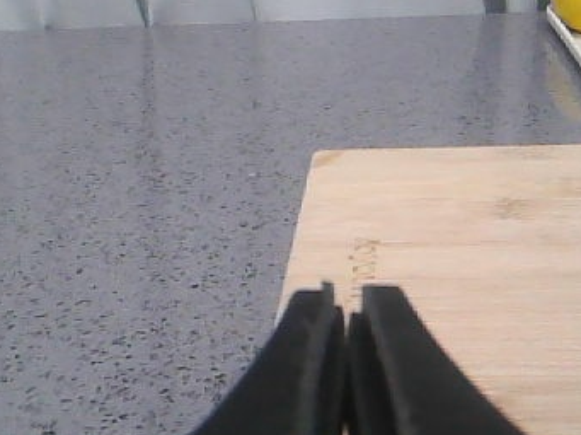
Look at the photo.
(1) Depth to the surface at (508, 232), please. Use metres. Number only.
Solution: 0.297
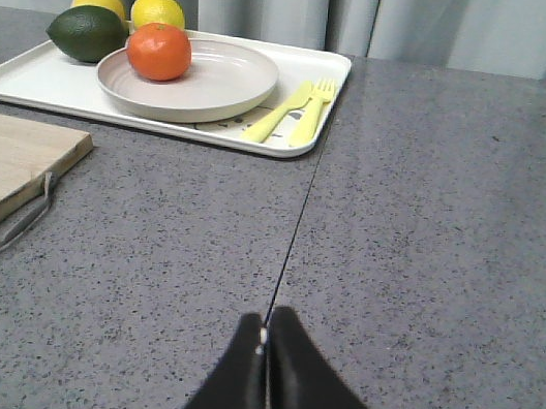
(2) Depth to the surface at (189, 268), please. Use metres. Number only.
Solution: 0.354
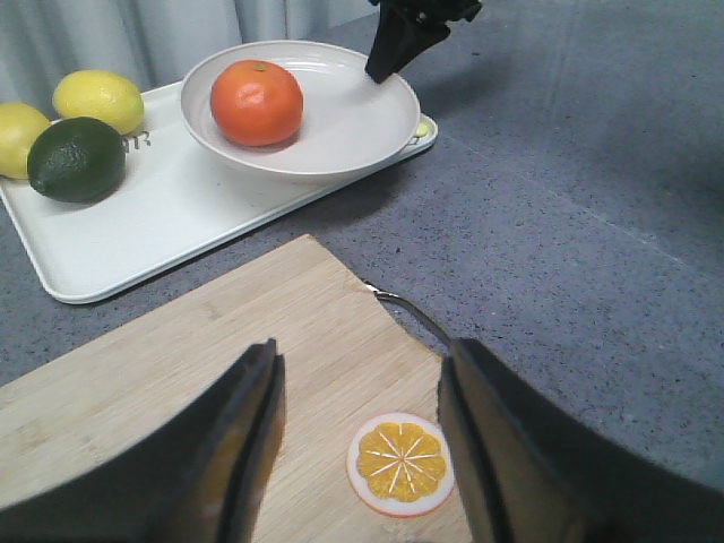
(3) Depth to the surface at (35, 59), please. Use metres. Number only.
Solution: 0.606
